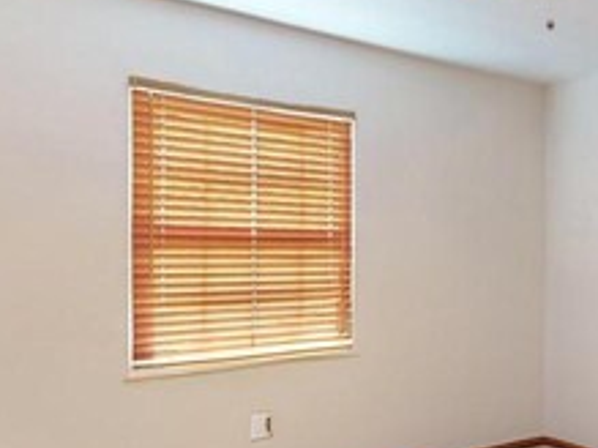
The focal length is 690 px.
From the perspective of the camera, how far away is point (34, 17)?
331 cm

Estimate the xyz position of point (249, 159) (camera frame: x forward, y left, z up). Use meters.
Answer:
(3.69, 0.19, 0.30)

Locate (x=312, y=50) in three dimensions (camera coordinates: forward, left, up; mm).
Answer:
(3813, -120, 865)

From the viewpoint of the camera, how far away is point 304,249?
3792mm

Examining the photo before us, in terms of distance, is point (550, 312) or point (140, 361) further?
point (550, 312)

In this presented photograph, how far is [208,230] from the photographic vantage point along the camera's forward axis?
11.8ft

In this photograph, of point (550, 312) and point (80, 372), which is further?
point (550, 312)

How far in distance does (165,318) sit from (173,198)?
55 centimetres

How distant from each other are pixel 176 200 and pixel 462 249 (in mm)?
1619

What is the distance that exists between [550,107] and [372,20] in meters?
1.54

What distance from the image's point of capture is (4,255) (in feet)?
10.5

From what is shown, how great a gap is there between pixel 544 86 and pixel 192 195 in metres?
2.35

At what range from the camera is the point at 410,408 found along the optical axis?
155 inches

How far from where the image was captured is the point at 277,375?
3.65m

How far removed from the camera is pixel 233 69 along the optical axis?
3.63 meters

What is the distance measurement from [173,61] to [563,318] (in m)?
2.62

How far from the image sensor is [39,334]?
3229 mm

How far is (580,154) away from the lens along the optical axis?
4.15 m

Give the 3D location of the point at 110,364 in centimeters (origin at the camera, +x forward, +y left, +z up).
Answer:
(333, 76, -63)

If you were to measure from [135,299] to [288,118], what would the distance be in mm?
1151

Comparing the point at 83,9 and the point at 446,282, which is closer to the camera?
the point at 83,9
